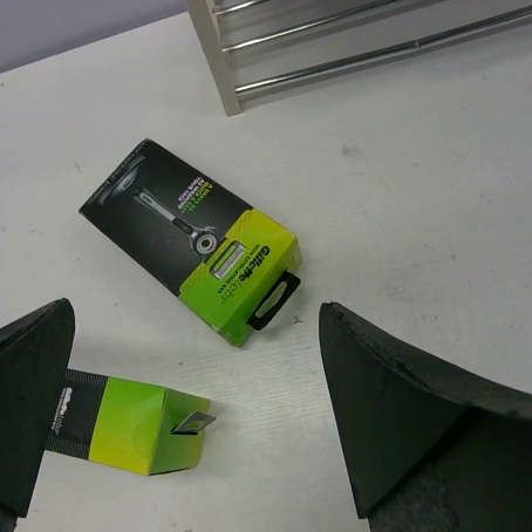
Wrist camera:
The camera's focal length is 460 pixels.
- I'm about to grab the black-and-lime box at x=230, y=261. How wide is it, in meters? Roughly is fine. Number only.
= 0.09
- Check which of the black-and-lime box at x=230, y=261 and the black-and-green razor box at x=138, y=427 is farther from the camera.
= black-and-lime box
